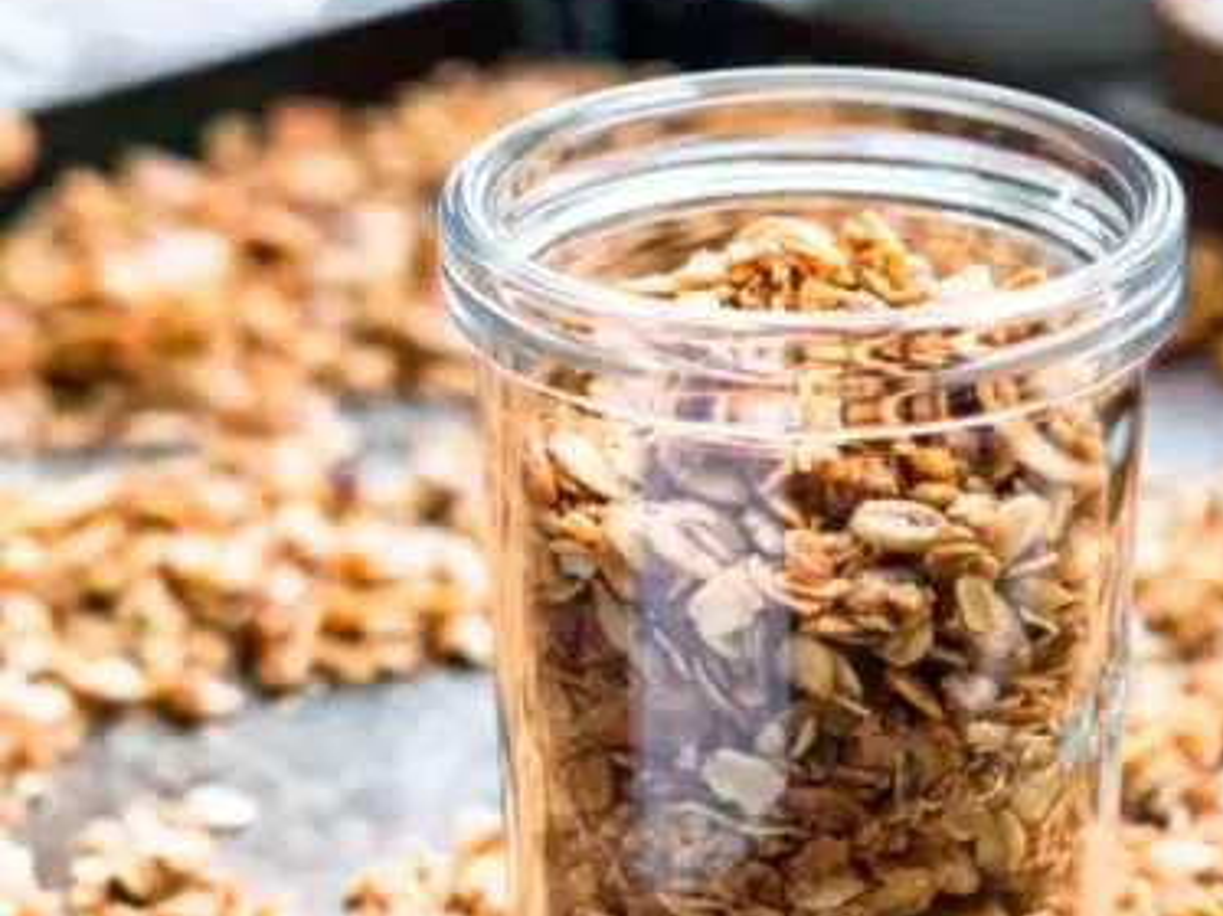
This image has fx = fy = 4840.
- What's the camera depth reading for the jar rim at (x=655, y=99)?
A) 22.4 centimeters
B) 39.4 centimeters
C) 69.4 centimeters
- C
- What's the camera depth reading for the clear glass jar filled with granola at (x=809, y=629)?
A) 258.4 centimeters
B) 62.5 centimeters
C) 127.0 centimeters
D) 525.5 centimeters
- B
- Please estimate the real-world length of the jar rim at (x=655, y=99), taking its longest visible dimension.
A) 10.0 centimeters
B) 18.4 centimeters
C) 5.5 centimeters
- A
